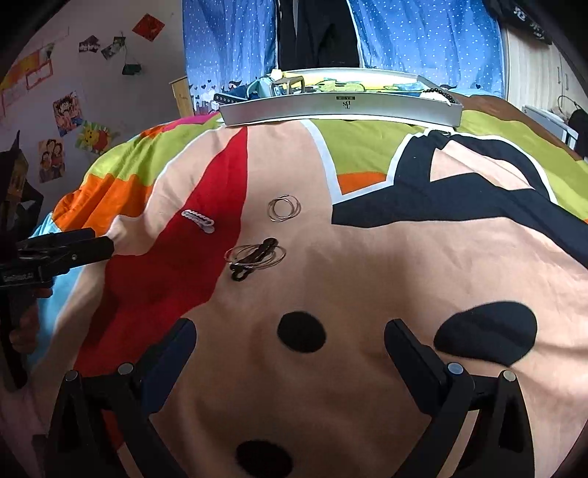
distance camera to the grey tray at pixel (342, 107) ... 238 millimeters
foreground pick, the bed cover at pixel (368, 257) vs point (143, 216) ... The bed cover at pixel (368, 257)
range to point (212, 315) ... 143 millimeters
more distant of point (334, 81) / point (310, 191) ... Point (334, 81)
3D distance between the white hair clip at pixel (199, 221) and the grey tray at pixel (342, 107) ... 230 millimeters
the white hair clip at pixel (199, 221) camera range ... 252 millimeters
